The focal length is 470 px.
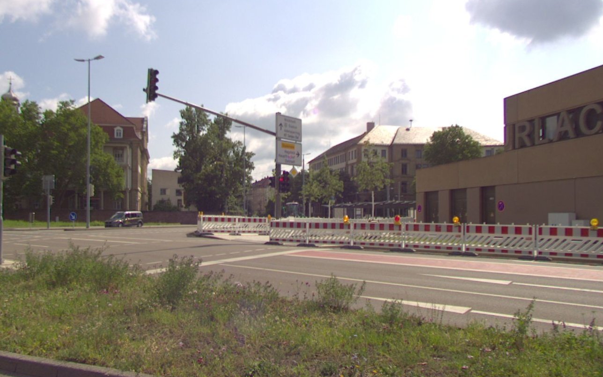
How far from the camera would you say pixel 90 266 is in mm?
8375

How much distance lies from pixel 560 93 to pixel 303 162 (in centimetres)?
1245

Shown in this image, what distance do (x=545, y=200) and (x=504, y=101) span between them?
5917 mm

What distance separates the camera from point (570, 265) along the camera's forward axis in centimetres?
1291

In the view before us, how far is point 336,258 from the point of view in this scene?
14.1m

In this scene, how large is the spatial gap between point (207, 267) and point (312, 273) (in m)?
2.82

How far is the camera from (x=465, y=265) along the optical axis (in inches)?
493

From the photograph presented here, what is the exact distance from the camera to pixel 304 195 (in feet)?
144

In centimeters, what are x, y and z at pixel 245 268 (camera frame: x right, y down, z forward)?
(-146, 199, 1189)

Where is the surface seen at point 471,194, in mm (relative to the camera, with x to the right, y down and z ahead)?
(10184, 394, 29495)

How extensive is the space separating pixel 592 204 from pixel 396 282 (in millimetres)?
16269

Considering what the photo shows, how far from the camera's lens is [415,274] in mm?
11004

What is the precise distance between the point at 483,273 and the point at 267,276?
16.4 ft

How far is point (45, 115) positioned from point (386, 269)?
75.4 metres

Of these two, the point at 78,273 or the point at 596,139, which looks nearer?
the point at 78,273

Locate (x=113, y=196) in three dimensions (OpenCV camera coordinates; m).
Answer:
(-30.55, 1.30, 72.86)

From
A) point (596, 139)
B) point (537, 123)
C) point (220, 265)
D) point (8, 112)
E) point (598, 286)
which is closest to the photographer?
point (598, 286)

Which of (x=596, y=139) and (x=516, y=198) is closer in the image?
(x=596, y=139)

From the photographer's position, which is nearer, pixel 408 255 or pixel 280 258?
pixel 280 258

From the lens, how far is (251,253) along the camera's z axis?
15571mm

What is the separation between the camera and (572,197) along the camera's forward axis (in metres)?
22.8

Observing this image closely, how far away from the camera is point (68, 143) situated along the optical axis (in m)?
67.0

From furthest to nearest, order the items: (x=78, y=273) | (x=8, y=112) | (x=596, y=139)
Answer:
(x=8, y=112) → (x=596, y=139) → (x=78, y=273)
